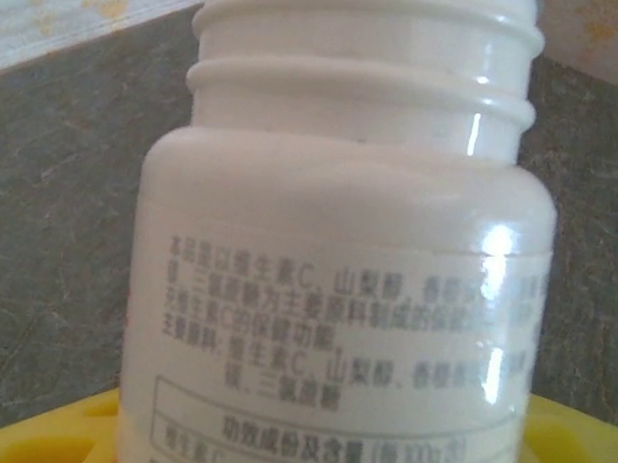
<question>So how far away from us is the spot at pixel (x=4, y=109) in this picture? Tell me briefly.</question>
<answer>About 43.2 cm.</answer>
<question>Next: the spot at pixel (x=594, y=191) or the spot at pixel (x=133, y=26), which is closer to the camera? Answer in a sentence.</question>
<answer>I'd say the spot at pixel (x=594, y=191).</answer>
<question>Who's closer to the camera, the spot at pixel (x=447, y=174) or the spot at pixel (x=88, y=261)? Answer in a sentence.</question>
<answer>I'd say the spot at pixel (x=447, y=174).</answer>
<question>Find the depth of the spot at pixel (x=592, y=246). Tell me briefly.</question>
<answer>Looks like 37.6 cm.</answer>
